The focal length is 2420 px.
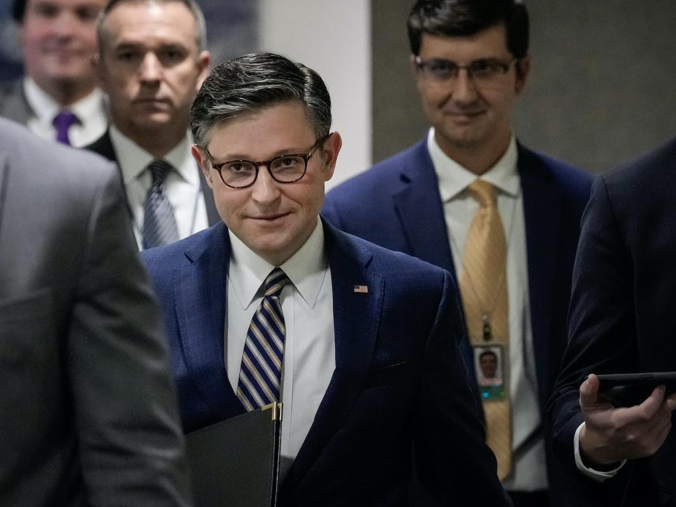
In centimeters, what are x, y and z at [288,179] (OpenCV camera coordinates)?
(-10, -15, 476)

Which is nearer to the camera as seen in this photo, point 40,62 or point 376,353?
point 376,353

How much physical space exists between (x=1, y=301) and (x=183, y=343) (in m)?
1.64

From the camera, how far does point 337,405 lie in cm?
456

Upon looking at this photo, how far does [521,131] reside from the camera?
34.3ft

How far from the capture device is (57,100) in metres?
8.96

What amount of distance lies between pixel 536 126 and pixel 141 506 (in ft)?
24.6

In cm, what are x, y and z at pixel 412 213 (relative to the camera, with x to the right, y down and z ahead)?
(20, -11, 661)

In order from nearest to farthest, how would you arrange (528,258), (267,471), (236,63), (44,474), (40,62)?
(44,474) < (267,471) < (236,63) < (528,258) < (40,62)

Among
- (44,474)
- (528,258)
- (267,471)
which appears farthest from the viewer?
(528,258)

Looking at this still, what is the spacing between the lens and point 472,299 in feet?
21.3

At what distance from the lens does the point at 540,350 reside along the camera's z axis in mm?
6327

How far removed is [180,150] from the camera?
707 centimetres

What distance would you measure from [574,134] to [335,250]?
566 cm

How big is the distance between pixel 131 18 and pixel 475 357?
1.54 meters

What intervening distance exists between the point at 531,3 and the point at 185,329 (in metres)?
5.87

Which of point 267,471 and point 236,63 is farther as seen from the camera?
point 236,63

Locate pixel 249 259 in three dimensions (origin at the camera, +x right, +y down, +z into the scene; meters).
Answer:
(-0.18, 0.01, 4.81)

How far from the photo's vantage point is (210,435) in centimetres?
420

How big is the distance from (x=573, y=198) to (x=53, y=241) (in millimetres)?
3857

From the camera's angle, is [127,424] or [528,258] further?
[528,258]

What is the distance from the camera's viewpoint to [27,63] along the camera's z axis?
8.95m

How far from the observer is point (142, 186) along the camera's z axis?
695cm
